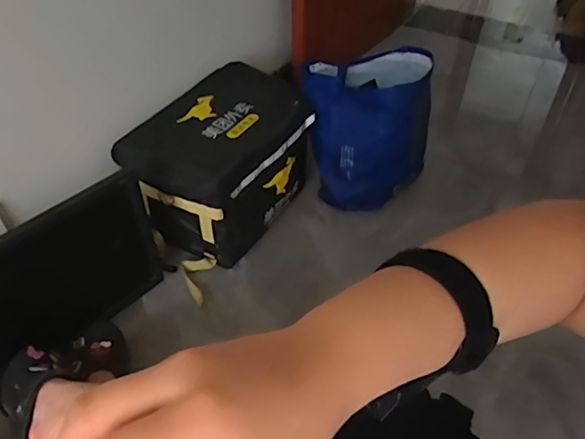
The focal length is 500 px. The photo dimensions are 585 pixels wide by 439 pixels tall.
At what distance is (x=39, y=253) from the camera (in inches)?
35.16

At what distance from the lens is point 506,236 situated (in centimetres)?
32.7

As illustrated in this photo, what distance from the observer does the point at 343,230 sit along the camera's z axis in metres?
1.35

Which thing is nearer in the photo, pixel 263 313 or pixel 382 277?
pixel 382 277

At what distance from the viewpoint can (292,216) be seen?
129.6 cm

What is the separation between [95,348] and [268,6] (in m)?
1.11

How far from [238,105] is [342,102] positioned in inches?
9.48

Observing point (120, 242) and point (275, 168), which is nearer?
point (120, 242)

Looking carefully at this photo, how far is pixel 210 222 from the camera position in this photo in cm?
111.7

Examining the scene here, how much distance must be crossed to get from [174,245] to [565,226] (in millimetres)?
1016

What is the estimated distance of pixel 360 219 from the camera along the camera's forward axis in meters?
1.37

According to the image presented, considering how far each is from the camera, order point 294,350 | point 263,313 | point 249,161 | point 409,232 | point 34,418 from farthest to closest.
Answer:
point 409,232, point 263,313, point 249,161, point 34,418, point 294,350

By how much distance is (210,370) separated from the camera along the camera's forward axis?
0.644 ft

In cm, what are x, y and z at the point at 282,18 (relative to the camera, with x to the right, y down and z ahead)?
(-2.9, -61.5, 157.2)

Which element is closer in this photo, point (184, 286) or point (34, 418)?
point (34, 418)

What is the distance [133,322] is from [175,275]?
0.465 feet

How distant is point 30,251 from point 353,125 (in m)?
0.74

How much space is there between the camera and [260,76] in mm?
1200

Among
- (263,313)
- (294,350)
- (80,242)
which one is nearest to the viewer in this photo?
(294,350)

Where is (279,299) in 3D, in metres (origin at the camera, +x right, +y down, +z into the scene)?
(-0.032, 0.199, 1.233)

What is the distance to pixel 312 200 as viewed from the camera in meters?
1.35

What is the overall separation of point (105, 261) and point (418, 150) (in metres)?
0.80

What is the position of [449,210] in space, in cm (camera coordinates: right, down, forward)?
(44.9, -2.6, 143.3)
